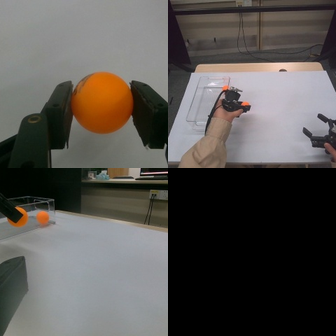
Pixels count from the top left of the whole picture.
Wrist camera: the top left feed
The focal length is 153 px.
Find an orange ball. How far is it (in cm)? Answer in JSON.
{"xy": [101, 102], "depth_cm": 8.0}
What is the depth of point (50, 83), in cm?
17.7
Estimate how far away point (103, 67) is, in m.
0.200
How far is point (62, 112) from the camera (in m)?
0.074
